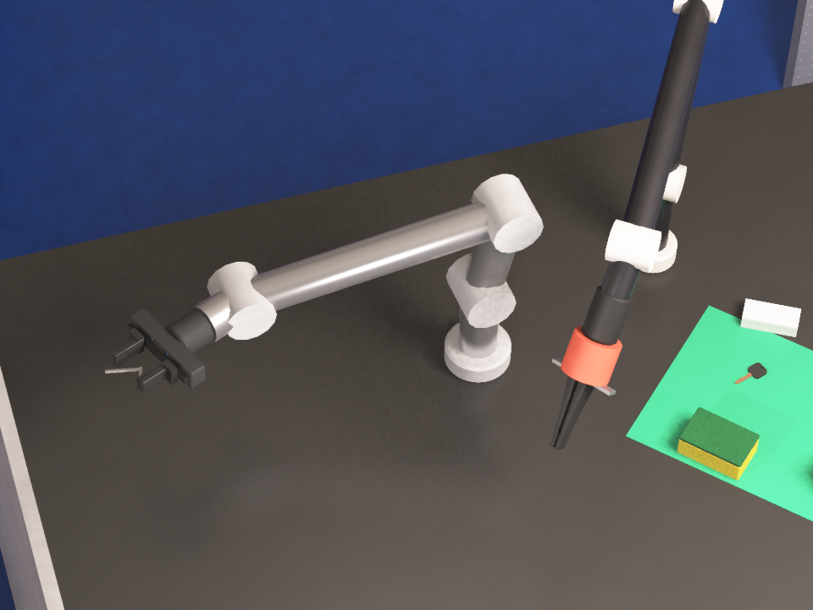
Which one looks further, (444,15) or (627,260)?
(444,15)

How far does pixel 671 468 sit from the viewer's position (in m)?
3.99

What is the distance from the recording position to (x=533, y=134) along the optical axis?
5423 millimetres

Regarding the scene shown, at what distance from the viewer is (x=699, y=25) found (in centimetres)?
389.0

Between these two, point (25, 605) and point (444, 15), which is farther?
point (444, 15)

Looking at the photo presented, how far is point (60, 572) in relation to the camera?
3863 millimetres

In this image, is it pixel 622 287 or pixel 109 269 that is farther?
pixel 109 269

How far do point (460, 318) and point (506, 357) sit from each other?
0.324 ft

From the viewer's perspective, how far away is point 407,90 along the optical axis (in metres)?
5.49

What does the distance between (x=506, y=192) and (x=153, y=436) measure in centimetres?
63.7

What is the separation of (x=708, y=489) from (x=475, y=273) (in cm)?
45.9

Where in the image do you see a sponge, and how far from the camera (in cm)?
[718, 443], 396.6 cm

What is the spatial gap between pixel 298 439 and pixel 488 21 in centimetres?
180.8

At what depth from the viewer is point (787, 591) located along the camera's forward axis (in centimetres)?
385.9

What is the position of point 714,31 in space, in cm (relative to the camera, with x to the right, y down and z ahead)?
(62.6, -55.5, 560.3)

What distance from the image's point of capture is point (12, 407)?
4.04 metres

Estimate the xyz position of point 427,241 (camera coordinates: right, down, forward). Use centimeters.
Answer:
(2.9, -8.8, 384.8)

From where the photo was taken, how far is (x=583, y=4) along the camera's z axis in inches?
222.26
